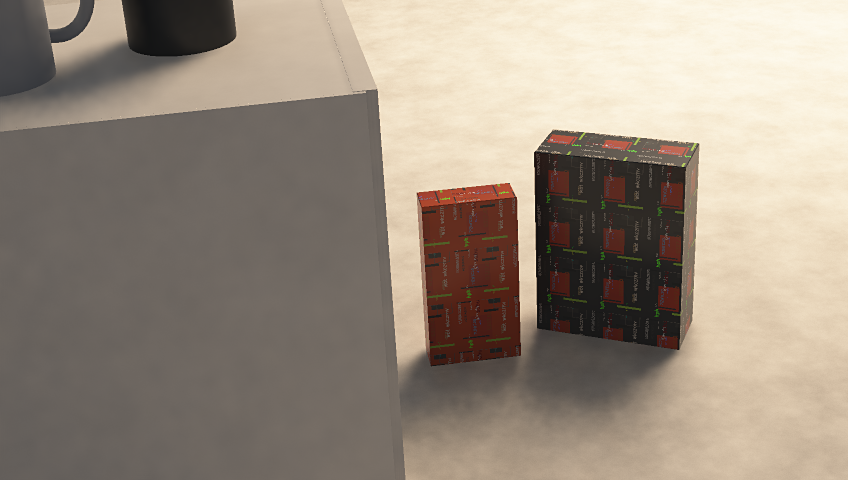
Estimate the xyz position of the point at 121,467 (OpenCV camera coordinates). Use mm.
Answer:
(-220, 166, 984)

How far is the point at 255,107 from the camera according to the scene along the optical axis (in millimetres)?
883

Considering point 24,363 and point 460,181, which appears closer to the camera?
point 24,363

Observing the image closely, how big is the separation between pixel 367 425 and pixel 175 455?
14.2cm

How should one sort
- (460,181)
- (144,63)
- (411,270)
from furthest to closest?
1. (460,181)
2. (411,270)
3. (144,63)

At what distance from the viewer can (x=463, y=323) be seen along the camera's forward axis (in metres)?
1.408

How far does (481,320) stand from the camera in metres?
1.409

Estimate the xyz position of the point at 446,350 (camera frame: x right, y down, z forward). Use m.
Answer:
(0.024, 0.116, 1.419)

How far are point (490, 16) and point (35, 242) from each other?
173.3cm

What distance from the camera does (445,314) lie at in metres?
1.400

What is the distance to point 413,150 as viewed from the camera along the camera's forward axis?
1964 mm

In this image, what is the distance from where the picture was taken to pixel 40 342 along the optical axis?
93.1 cm

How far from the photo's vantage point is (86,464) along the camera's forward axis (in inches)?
38.52

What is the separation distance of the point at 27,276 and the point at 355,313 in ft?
0.740

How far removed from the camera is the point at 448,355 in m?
1.422

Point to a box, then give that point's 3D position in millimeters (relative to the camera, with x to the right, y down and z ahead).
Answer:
[470, 273], at (48, 34, 1383)

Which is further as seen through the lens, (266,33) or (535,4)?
(535,4)

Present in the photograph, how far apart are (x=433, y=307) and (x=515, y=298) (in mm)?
86
